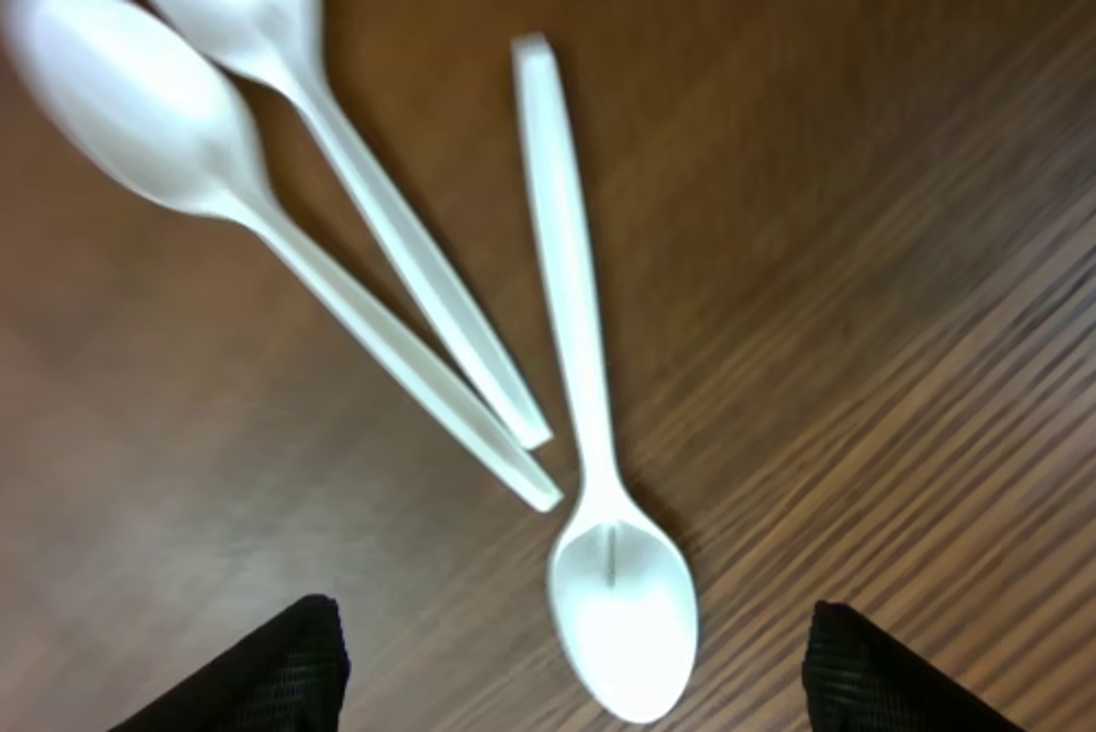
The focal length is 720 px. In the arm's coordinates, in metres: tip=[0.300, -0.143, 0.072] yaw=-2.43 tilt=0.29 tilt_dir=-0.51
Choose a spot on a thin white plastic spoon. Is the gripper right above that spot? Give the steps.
Thin white plastic spoon: at (148, 108)
Where the gripper would land: (608, 464)
Error right in the picture: about -0.117 m
Error up in the picture: about 0.086 m
Picture right, in the arm's axes = (cos(yaw), sin(yaw)) = (cos(-2.43), sin(-2.43)) = (-0.757, -0.653)
Picture up, in the arm's axes = (-sin(yaw), cos(yaw)) = (0.653, -0.757)
Move = error right * picture right + error up * picture up = -0.117 * (-0.757, -0.653) + 0.086 * (0.653, -0.757) = (0.145, 0.011) m
Goal = tip + move = (0.300, -0.143) + (0.145, 0.011) = (0.445, -0.132) m
Distance to move = sqrt(0.145^2 + 0.011^2) = 0.145 m
Lined up (within 0.02 m)? 0.145 >= 0.02, so no
